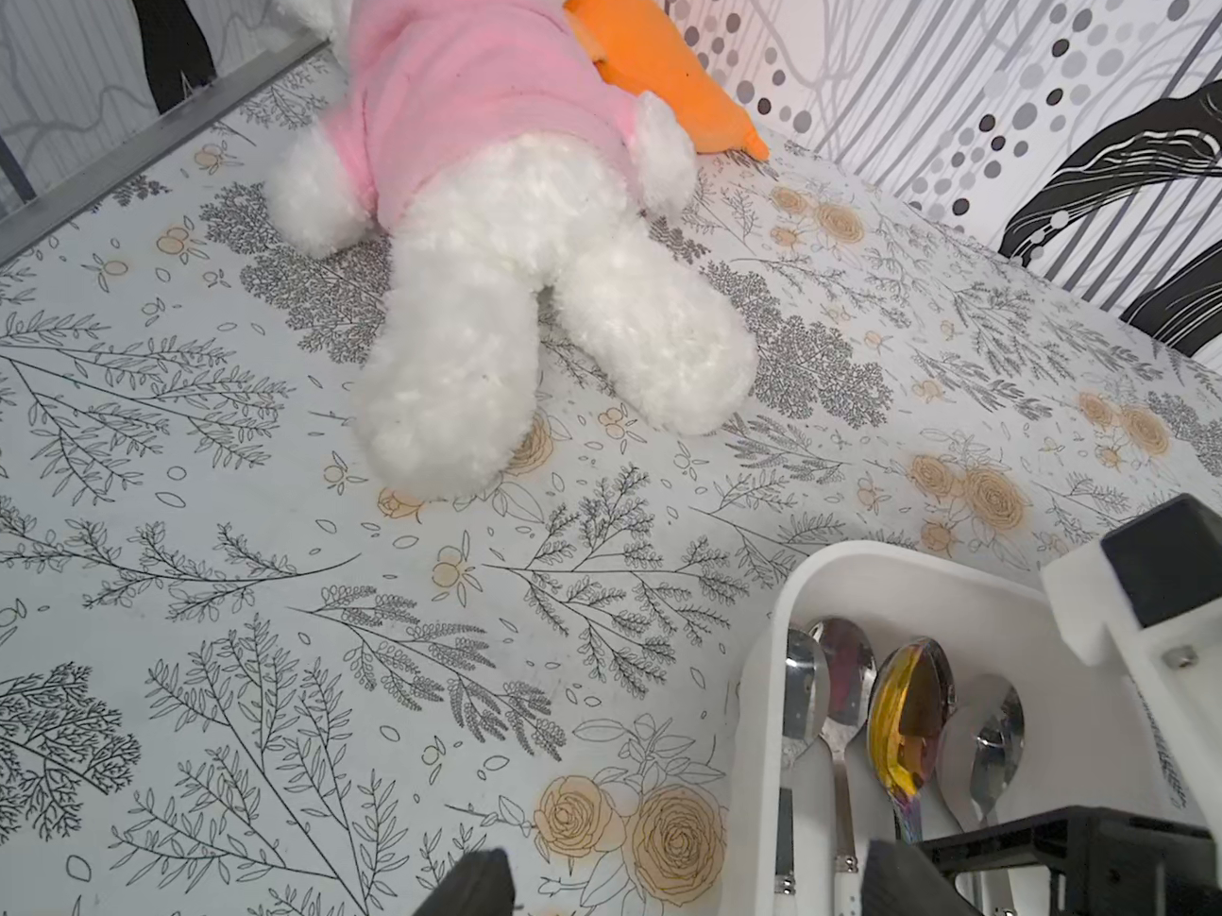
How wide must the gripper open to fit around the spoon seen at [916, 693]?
about 0.031 metres
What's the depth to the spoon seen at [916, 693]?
about 0.264 metres
